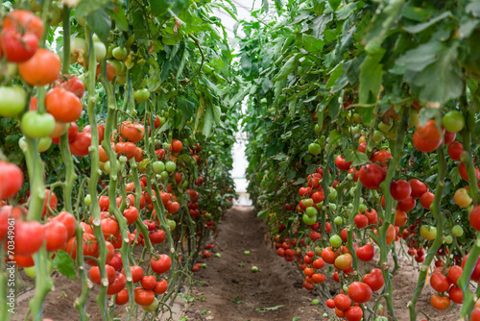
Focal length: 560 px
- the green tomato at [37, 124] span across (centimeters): 6
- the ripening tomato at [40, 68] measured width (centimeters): 7
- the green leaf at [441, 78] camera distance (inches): 40
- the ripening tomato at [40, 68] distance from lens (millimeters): 1006
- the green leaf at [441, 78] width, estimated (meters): 0.08
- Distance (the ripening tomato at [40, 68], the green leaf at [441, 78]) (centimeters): 73
